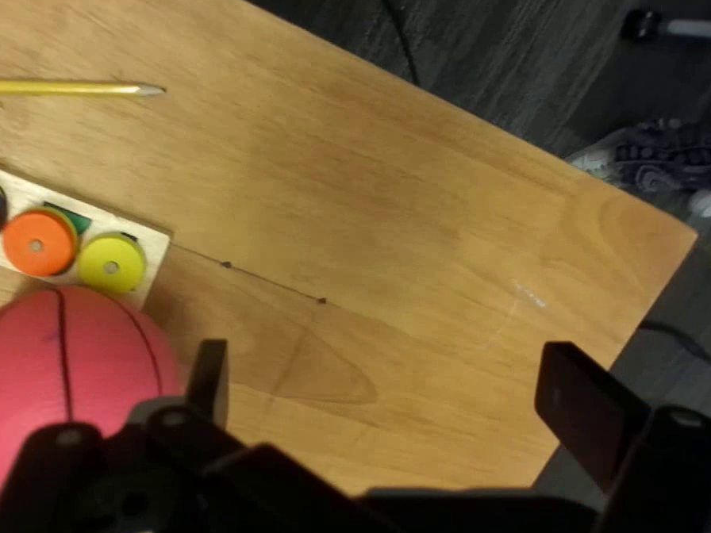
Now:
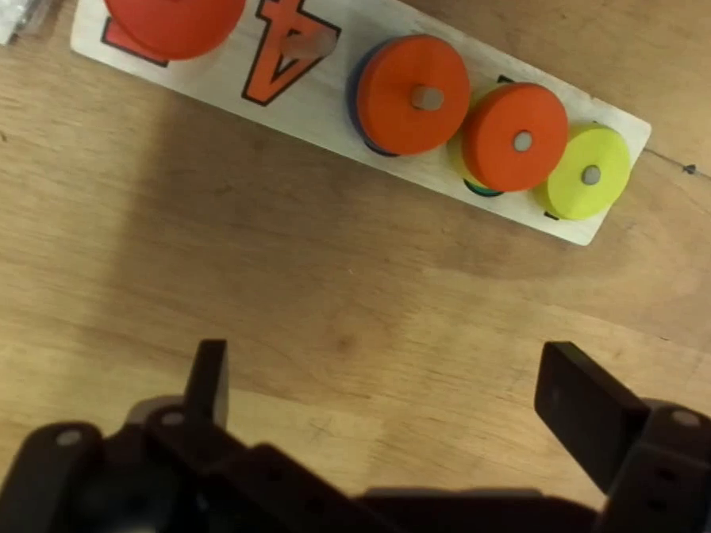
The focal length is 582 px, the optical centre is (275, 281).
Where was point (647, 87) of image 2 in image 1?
[177, 210]
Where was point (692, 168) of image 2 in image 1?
[228, 264]
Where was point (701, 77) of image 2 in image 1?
[219, 205]
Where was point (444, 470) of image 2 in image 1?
hidden
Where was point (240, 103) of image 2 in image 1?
out of view
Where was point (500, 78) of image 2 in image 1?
[44, 202]
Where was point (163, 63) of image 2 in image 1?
out of view
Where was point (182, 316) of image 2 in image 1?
out of view
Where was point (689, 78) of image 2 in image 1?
[210, 205]
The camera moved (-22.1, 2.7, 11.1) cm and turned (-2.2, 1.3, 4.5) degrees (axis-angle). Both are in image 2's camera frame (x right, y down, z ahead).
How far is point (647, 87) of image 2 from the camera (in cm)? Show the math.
Match in image 1: (177, 210)
Lens distortion: small
Corrected for the turn = (177, 210) rotated by (2.2, -1.3, -4.5) degrees = (157, 195)
Shift in x = 157 - 647 = -490 px
Pixels from centre = 157 - 275 = -118 px
Depth = (focal length * move right - pixels from centre * move ahead) / shift = (582 * (-22.1) - (-118) * 11.1) / (-490) = (-12862.2 - (-1309.8)) / (-490) = -11552.4 / (-490) = 23.6 cm
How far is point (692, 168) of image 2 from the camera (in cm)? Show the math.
Match in image 1: (228, 264)
Lens distortion: small
Corrected for the turn = (228, 264) rotated by (2.2, -1.3, -4.5) degrees = (213, 246)
Shift in x = 213 - 692 = -479 px
Pixels from centre = 213 - 275 = -62 px
Depth = (focal length * move right - pixels from centre * move ahead) / shift = (582 * (-22.1) - (-62) * 11.1) / (-479) = (-12862.2 - (-688.2)) / (-479) = -12174 / (-479) = 25.4 cm
